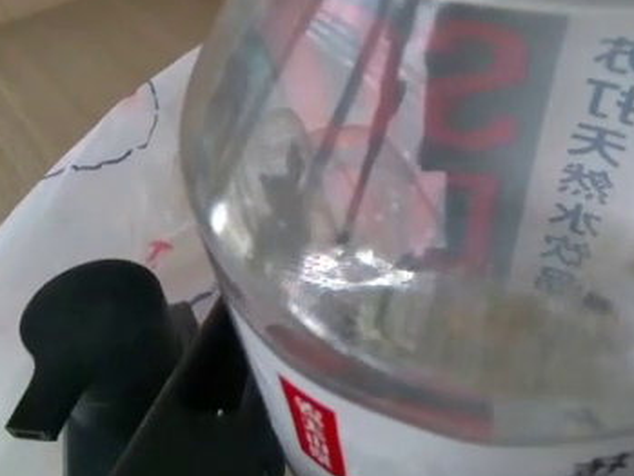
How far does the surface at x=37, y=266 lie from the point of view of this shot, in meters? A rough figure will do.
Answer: 0.20 meters
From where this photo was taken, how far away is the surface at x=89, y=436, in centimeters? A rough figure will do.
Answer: 14 centimeters
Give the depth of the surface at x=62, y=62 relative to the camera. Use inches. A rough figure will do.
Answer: 21 inches
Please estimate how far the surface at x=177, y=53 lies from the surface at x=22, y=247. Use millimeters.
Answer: 352 millimeters
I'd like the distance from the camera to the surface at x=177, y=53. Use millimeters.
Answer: 517 millimeters
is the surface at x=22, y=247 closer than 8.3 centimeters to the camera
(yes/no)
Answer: no
